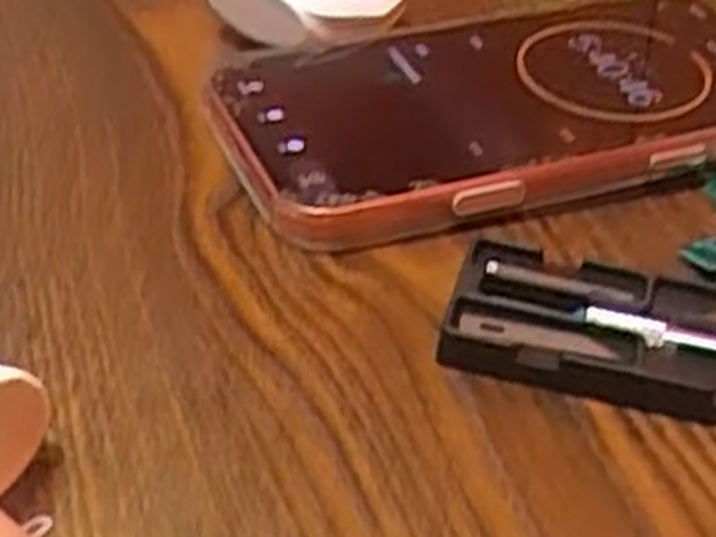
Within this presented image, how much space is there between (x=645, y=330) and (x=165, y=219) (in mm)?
117

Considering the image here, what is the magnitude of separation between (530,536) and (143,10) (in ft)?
0.788

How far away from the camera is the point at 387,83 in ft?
1.159

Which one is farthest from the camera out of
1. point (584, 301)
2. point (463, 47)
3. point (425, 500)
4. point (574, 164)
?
point (463, 47)

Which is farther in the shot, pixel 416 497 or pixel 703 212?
pixel 703 212

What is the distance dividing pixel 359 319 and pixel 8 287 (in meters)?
0.080

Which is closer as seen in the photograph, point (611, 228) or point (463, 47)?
point (611, 228)

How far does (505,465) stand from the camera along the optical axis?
0.253 meters

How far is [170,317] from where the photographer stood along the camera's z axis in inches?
11.18

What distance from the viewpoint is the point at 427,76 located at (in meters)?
0.357

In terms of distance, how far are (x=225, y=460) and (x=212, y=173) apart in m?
0.101

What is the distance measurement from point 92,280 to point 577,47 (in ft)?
0.532

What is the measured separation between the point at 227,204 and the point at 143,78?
7.0 centimetres

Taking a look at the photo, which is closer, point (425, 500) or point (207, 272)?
point (425, 500)

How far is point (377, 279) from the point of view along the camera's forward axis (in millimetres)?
300

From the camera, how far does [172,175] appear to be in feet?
1.072

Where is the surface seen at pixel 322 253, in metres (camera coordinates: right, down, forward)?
(-0.009, -0.004, 0.307)

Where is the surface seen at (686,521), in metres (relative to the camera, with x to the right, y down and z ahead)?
(0.064, 0.050, 0.246)

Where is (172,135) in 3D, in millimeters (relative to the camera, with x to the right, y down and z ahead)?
(-50, -36, 343)

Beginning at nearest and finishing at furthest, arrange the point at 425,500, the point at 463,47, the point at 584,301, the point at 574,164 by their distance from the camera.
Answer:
the point at 425,500, the point at 584,301, the point at 574,164, the point at 463,47

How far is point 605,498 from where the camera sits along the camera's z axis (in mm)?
247

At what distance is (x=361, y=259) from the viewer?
1.008 ft

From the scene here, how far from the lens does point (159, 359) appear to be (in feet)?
0.896
